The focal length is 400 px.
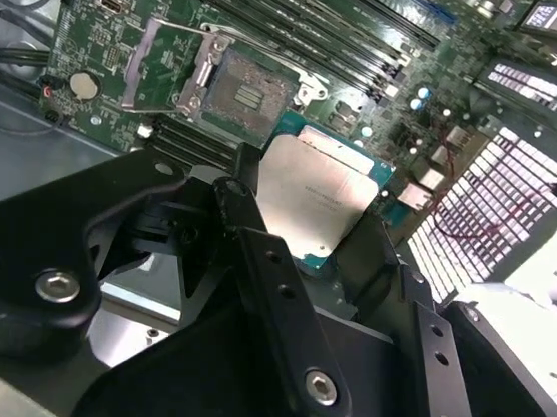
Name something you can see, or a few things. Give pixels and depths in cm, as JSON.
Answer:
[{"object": "cpu", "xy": [316, 201], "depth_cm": 14.6}]

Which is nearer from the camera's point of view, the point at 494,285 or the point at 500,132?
the point at 494,285

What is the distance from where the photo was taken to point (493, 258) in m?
0.230

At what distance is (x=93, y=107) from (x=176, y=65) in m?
0.076

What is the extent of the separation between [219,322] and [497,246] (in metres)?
0.208

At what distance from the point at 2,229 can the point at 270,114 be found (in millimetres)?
257

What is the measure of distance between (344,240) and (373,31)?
7.50 inches

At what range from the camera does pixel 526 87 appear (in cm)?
23.9

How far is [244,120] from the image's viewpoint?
311mm

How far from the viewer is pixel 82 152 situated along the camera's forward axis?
305 mm

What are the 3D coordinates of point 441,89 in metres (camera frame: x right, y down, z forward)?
(0.124, -0.090, 0.301)

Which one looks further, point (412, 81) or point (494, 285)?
point (412, 81)

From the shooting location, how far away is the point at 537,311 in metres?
0.435

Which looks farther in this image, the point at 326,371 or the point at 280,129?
the point at 280,129

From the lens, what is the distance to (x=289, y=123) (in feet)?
0.441

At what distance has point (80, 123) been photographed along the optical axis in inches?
12.49

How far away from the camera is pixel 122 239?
101 mm

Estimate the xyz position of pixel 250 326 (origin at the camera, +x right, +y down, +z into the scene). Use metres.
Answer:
(-0.005, 0.022, 0.075)
